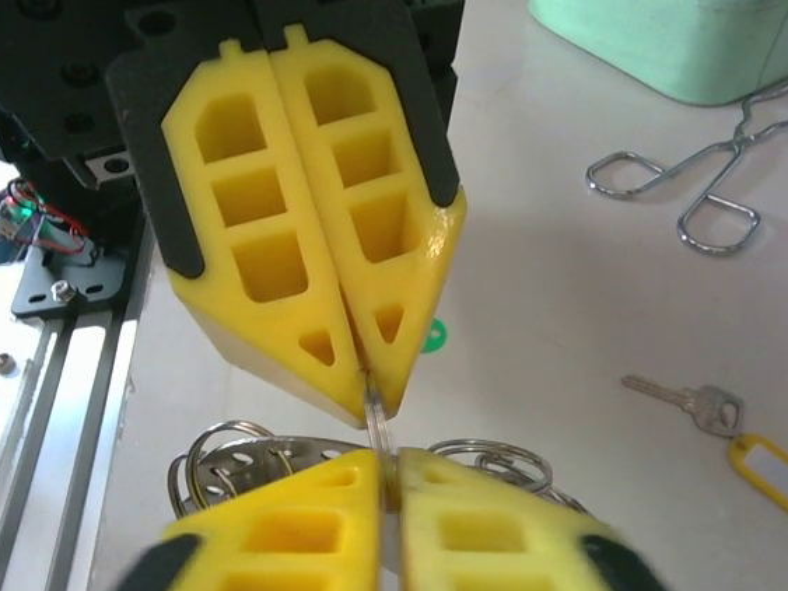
**If I push the key @ x=694, y=404 from its right side, will it move toward the centre or away from the centre of the photo?**
Toward the centre

**In an image editor, if I drag the yellow tag @ x=783, y=479 horizontally until it overlaps the gripper, which direction, right or left, do I drag?**
Left

**Suppose the left side of the image were blacked out. Would the key @ x=694, y=404 be hidden?**
No

**Say the yellow tag @ x=783, y=479 is blown leftward. Does it drift toward the middle or the edge of the image?**
The middle

